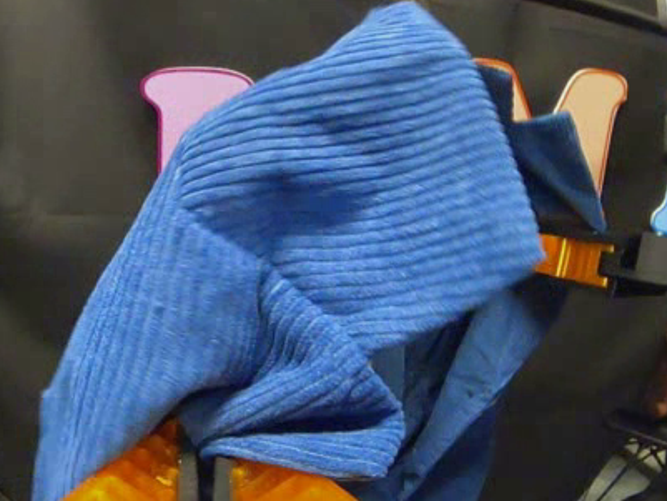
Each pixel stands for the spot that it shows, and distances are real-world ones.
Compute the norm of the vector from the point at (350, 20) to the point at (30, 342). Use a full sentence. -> The segment joining the point at (350, 20) and the point at (30, 342) has a length of 0.678 metres.
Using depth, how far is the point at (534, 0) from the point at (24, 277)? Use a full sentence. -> Going straight from the point at (534, 0) to the point at (24, 277) covers 0.699 metres.
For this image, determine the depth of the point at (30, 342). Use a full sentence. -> In this image, the depth of the point at (30, 342) is roughly 0.667 metres.
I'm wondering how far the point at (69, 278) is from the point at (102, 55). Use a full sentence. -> Going straight from the point at (102, 55) to the point at (69, 278) covers 0.352 metres.
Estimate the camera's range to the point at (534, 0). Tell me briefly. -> The depth of the point at (534, 0) is 0.297 metres.
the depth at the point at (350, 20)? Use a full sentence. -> The z-distance from the camera to the point at (350, 20) is 0.637 metres.
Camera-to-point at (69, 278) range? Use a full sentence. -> The image puts the point at (69, 278) at a depth of 0.658 metres.
